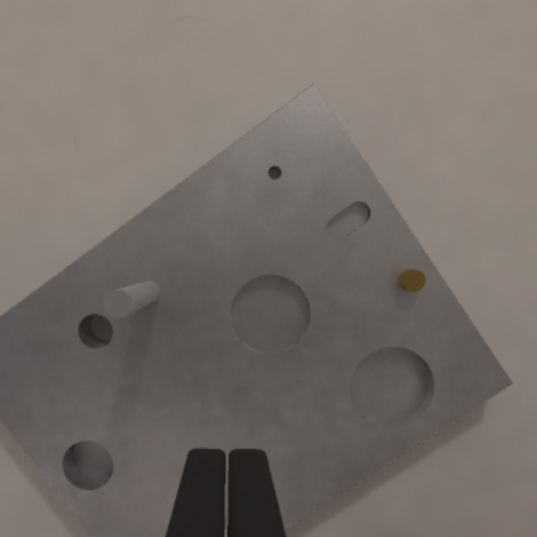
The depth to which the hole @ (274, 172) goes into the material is 0.7 centimetres.
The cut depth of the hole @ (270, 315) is 0.5 centimetres.
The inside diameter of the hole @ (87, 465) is 2.3 centimetres.
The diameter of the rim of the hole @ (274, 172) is 0.5 centimetres.
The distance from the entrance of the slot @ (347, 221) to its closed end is 0.4 centimetres.
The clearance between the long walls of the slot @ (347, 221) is 1.0 centimetres.
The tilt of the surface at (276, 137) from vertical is 90°.
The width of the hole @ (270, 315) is 3.4 centimetres.
